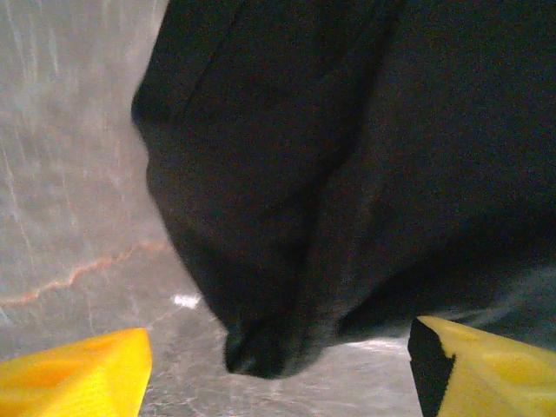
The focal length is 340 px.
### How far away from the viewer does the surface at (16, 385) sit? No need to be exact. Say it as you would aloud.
seven centimetres

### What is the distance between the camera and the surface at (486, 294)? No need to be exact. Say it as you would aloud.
thirteen centimetres

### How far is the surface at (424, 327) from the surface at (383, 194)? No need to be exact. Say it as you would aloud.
six centimetres

